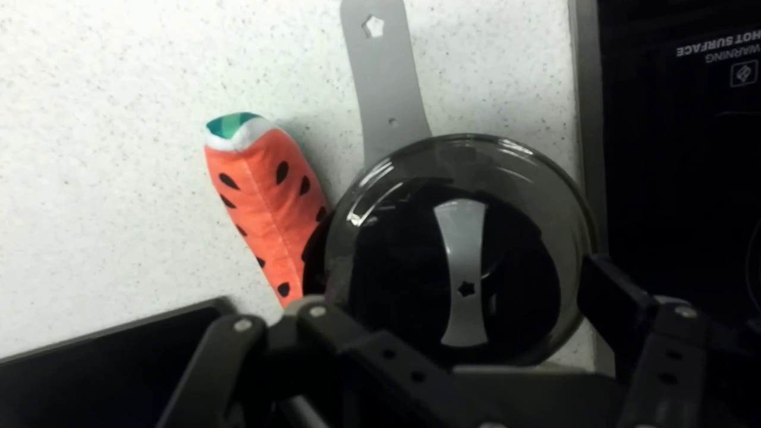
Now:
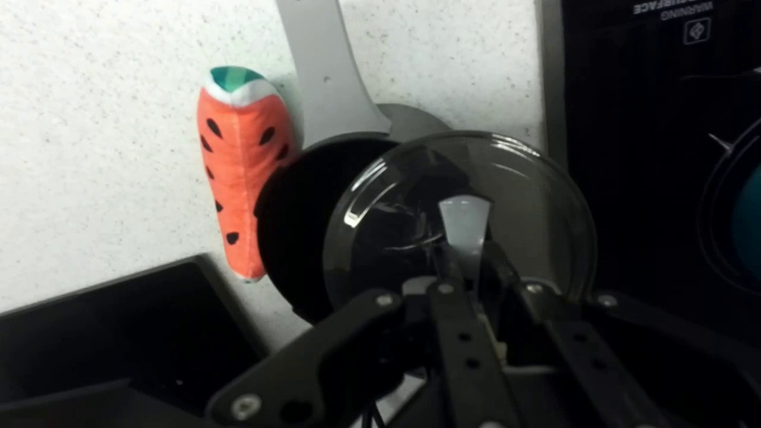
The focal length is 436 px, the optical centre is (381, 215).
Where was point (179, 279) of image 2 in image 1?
[197, 322]
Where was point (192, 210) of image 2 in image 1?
[211, 252]
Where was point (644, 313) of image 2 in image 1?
on the gripper
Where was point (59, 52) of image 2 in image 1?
[81, 95]
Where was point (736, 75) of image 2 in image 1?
out of view
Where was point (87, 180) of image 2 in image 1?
[105, 222]
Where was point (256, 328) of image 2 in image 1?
hidden
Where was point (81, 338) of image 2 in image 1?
[94, 381]
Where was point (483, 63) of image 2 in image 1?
[517, 104]
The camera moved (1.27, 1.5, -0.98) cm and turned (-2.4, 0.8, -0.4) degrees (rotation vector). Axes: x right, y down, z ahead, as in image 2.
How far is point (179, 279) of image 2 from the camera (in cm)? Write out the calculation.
Same point in image 1: (197, 322)
Lens distortion: small
Corrected for the turn = (197, 322) rotated by (2.4, -0.8, 0.4) degrees = (191, 302)
Shift in y = 302 - 279 = 23 px
Pixels from centre = 302 - 215 = 87 px
Depth = (focal length × move down - pixels from centre × move ahead) / shift = (436 × 1.5 - 87 × (-0.98)) / 23 = (654 - (-85.26)) / 23 = 739.26 / 23 = 32.1 cm
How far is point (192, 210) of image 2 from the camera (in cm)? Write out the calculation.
Same point in image 1: (211, 252)
Lens distortion: small
Corrected for the turn = (211, 252) rotated by (2.4, -0.8, 0.4) degrees = (204, 233)
Shift in y = 233 - 210 = 23 px
Pixels from centre = 233 - 215 = 18 px
Depth = (focal length × move down - pixels from centre × move ahead) / shift = (436 × 1.5 - 18 × (-0.98)) / 23 = (654 - (-17.64)) / 23 = 671.64 / 23 = 29.2 cm
